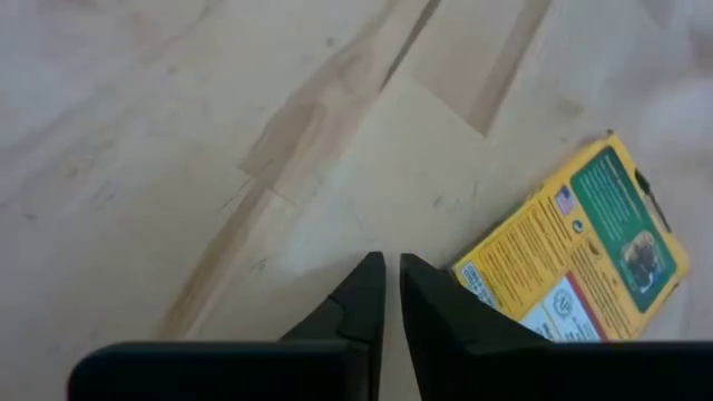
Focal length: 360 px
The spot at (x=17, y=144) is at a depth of 0.082 metres.
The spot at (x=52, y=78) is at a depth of 0.087 metres.
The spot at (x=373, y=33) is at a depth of 0.125 metres.
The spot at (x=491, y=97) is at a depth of 0.141 metres.
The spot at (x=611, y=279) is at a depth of 0.136 metres.
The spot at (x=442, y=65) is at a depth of 0.134 metres.
